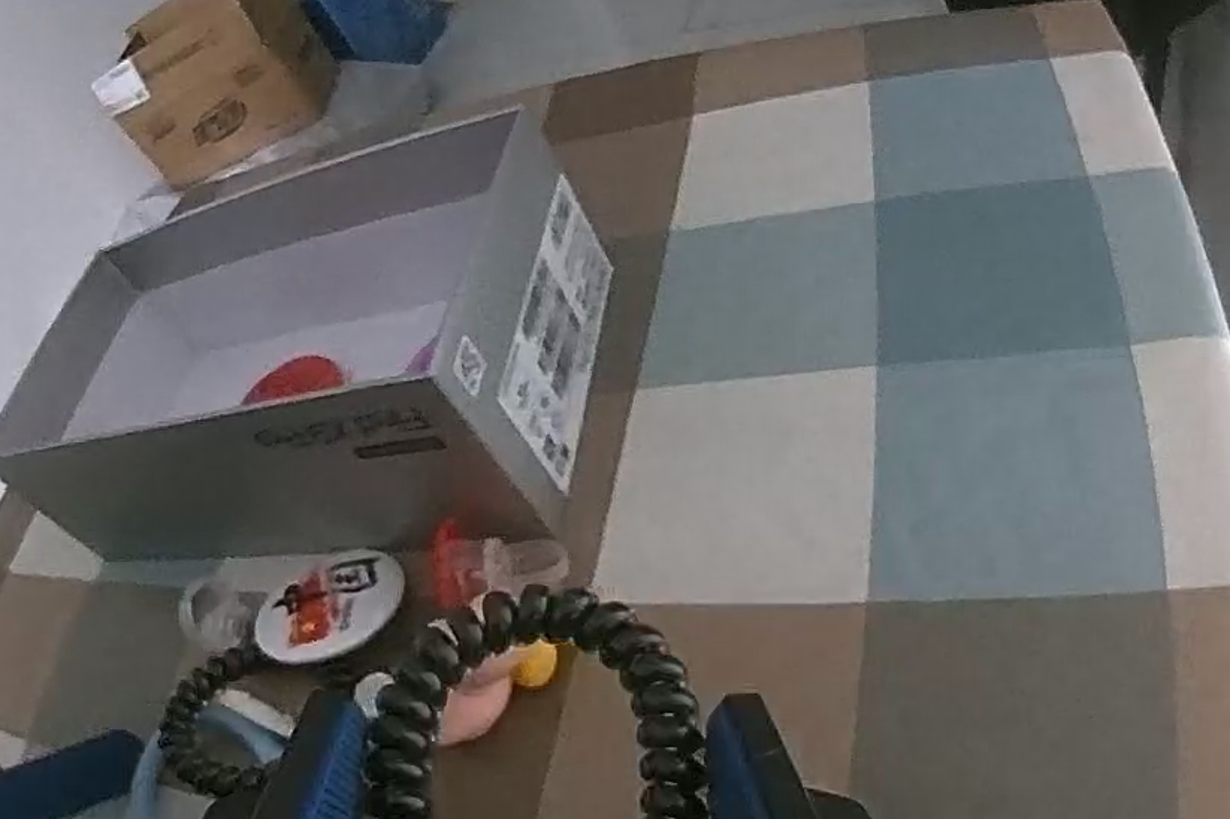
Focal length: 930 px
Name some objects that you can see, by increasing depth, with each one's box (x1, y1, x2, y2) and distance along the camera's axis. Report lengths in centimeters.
1. red object: [429, 517, 484, 610]; 21.0 cm
2. red object: [244, 354, 348, 405]; 30.0 cm

